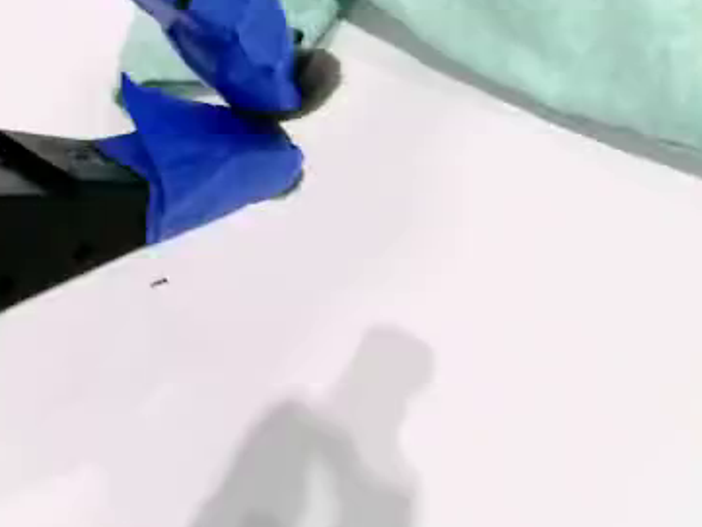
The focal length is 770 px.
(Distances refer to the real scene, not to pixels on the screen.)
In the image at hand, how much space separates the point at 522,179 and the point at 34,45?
157 millimetres

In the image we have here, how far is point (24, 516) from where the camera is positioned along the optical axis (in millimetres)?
198

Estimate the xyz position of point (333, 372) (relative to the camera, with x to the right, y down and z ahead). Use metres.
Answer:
(-0.004, 0.024, 0.173)

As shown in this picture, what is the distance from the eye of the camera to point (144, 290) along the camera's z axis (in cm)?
19.6

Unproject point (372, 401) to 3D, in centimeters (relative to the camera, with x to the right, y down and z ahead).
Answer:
(0.4, 3.0, 16.9)

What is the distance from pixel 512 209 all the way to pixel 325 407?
0.060 metres

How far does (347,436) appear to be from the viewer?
17.0 cm

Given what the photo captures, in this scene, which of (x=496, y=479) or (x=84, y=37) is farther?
(x=84, y=37)

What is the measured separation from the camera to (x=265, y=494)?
0.175 metres

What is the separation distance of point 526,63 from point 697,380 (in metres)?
0.070

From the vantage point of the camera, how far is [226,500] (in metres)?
0.178

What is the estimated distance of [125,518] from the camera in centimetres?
18.7

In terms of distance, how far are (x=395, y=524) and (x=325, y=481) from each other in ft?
0.058

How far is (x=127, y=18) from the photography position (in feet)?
0.702

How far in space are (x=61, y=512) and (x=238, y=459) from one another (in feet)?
0.172

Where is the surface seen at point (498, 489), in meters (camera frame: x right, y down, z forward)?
(0.029, 0.044, 0.156)

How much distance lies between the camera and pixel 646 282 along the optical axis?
6.03 inches

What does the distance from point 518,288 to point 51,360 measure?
0.124m

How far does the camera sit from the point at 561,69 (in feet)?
0.506
